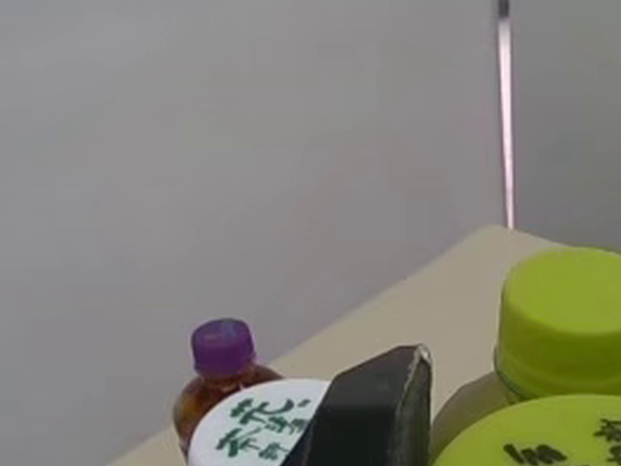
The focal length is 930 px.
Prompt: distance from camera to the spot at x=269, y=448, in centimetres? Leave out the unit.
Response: 20.8

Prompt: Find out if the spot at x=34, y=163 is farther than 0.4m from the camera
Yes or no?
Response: Yes.

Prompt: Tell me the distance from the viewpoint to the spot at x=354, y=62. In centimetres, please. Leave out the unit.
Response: 90.2

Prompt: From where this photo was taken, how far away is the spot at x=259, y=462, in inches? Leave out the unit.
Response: 8.0

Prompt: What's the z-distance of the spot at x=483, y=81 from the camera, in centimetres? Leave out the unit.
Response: 105.7

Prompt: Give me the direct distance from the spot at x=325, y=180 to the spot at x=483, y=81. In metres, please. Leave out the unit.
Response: 0.257

